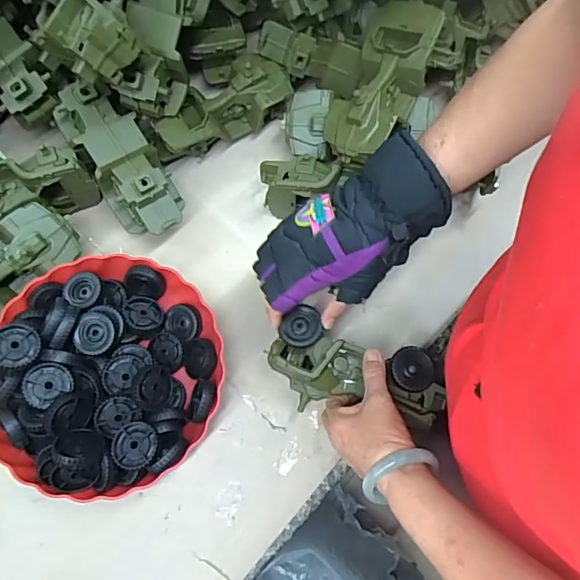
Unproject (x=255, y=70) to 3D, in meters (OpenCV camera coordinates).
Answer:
(-0.040, -0.259, 0.567)

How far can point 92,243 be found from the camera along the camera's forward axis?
581 mm

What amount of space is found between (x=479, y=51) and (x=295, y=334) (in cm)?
43.0

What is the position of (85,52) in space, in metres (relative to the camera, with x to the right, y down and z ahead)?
(-0.188, -0.218, 0.441)

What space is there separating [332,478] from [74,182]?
438 mm

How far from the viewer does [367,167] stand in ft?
1.396

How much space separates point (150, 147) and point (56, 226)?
0.136 metres

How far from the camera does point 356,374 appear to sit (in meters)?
0.497

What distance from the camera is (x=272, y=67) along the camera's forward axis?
1.948ft

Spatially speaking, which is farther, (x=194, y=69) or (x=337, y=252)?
(x=194, y=69)

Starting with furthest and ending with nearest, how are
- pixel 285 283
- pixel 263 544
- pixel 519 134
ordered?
pixel 263 544
pixel 285 283
pixel 519 134

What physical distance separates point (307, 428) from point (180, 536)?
0.168 m

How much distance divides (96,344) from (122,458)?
0.116 m

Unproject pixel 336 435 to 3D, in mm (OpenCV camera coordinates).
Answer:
(43, 136, 450)

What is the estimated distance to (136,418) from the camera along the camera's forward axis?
0.474m

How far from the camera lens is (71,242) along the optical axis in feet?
1.765

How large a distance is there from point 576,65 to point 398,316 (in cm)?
31.3

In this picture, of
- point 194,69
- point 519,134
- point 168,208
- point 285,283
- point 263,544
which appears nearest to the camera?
point 519,134

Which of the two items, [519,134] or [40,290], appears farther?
[40,290]

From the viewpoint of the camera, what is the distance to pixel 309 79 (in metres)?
0.604

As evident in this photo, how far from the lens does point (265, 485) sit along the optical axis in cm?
50.8

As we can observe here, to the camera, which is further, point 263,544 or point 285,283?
point 263,544

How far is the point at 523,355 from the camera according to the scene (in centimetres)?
23.4
